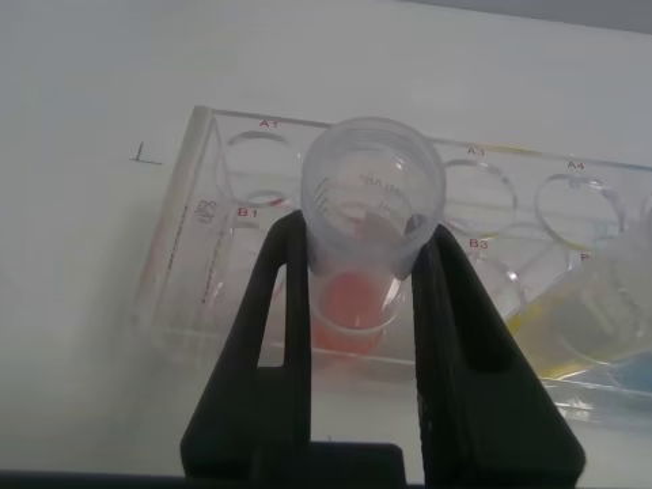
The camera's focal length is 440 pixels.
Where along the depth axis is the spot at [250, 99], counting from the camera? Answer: 257 millimeters
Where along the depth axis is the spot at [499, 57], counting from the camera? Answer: 282 millimeters
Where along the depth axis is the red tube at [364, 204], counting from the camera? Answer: 119 millimeters
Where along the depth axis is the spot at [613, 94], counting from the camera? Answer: 272 millimeters
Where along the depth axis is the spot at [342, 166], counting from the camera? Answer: 111 millimeters
